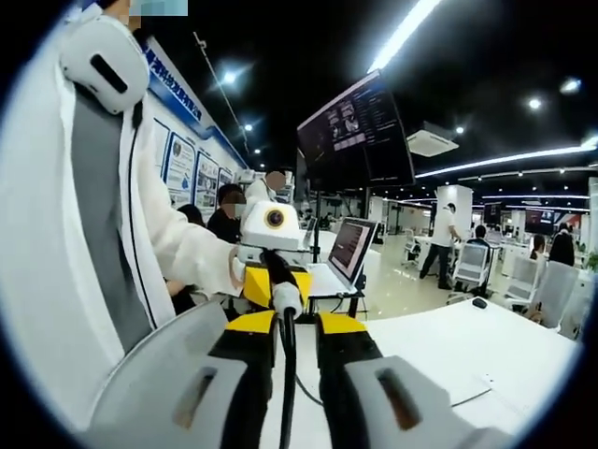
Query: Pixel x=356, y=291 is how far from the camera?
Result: approx. 624mm
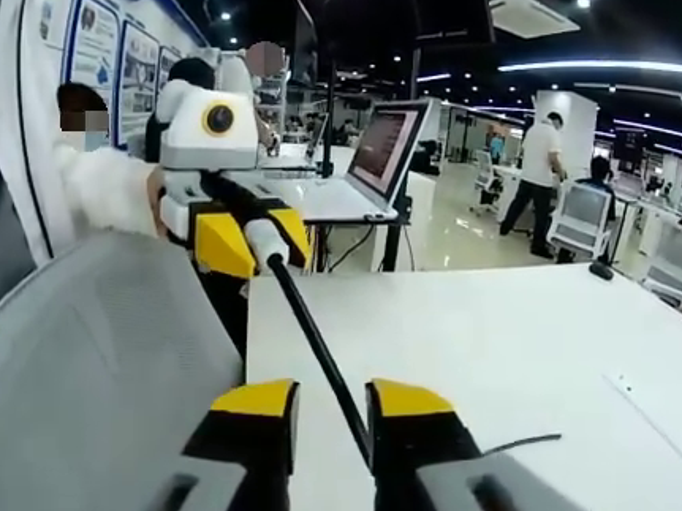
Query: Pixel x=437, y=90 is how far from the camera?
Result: approx. 5268mm
